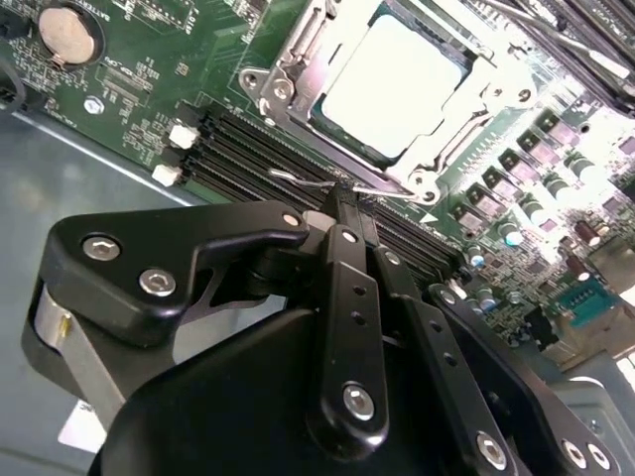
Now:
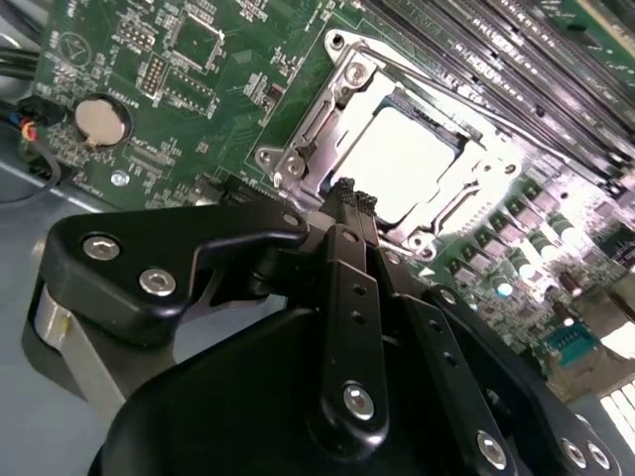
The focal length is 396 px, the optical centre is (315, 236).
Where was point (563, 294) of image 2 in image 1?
[578, 245]
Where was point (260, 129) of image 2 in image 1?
[244, 46]
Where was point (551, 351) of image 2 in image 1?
[562, 311]
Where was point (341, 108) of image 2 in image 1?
[333, 17]
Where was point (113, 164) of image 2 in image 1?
[86, 88]
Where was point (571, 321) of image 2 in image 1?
[586, 276]
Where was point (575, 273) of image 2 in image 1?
[594, 222]
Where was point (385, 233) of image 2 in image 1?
[383, 171]
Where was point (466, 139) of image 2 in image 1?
[475, 56]
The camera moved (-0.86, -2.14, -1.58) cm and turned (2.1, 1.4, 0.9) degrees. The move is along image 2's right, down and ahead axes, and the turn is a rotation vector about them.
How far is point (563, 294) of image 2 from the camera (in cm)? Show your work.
Match in image 1: (578, 245)
Lens distortion: small
Corrected for the turn = (578, 245) rotated by (-2.1, -1.4, -0.9) degrees = (565, 255)
Shift in y = 255 - 294 = -39 px
Pixels from centre = 255 - 236 = 19 px
Depth = (focal length * move down - pixels from centre * move ahead) / shift = (396 * (-2.14) - 19 * (-1.58)) / (-39) = (-847.44 - (-30.02)) / (-39) = -817.42 / (-39) = 21.0 cm
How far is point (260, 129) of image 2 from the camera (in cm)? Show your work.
Match in image 1: (244, 46)
Lens distortion: small
Corrected for the turn = (244, 46) rotated by (-2.1, -1.4, -0.9) degrees = (232, 64)
Shift in y = 64 - 129 = -65 px
Pixels from centre = 64 - 236 = -172 px
Depth = (focal length * move down - pixels from centre * move ahead) / shift = (396 * (-2.14) - (-172) * (-1.58)) / (-65) = (-847.44 - 271.76) / (-65) = -1119.2 / (-65) = 17.2 cm
